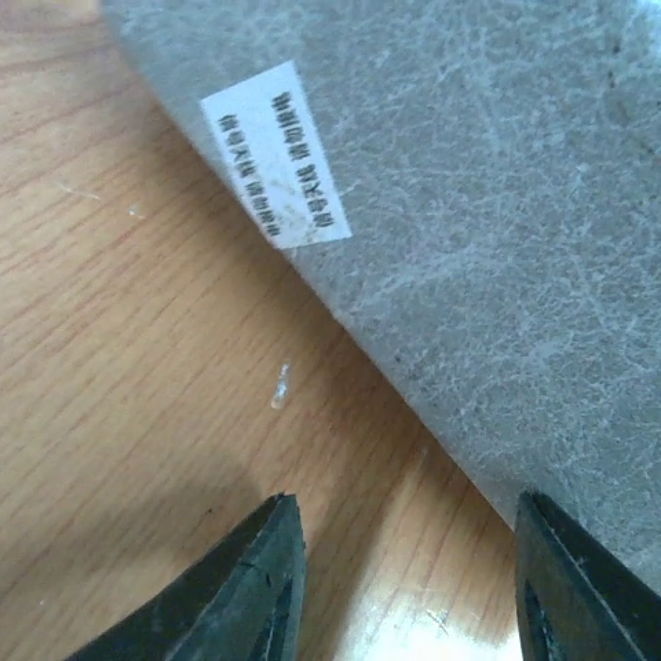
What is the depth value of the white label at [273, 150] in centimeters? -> 8.5 centimetres from the camera.
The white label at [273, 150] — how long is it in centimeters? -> Around 2.7 centimetres long.
